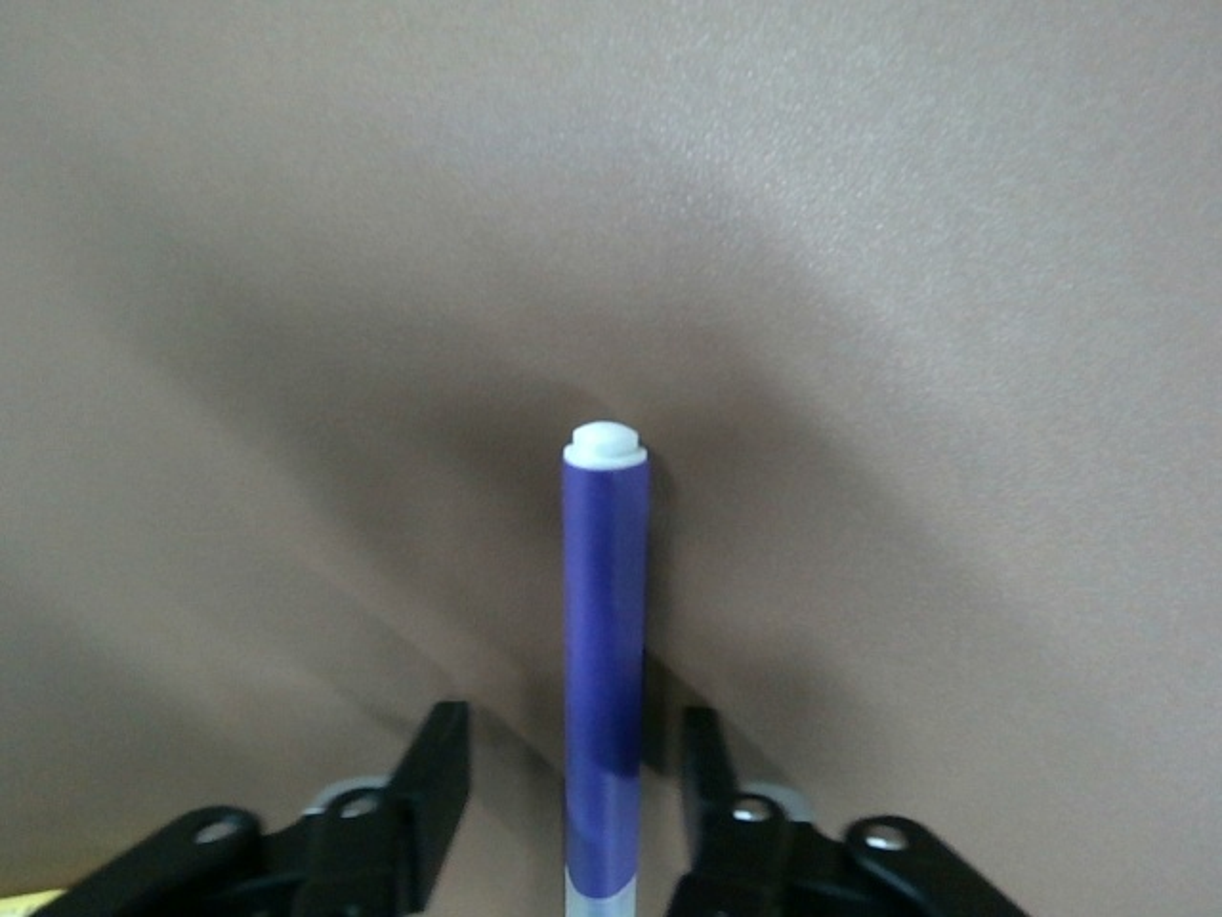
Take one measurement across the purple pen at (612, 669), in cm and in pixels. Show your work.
Physical size ≈ 1.5 cm
Opposite edges: (566, 669), (642, 669)
Apparent size = 642 - 566 = 76 px
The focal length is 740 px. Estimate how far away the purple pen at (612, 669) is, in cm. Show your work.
Depth = focal length · physical size / apparent size = 740 · 1.5 / 76 = 14.6 cm
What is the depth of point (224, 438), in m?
0.14
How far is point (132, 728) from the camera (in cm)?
16.7
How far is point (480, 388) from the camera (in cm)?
13.8
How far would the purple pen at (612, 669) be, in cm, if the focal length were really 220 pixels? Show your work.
Depth = focal length · physical size / apparent size = 220 · 1.5 / 76 = 4.3 cm
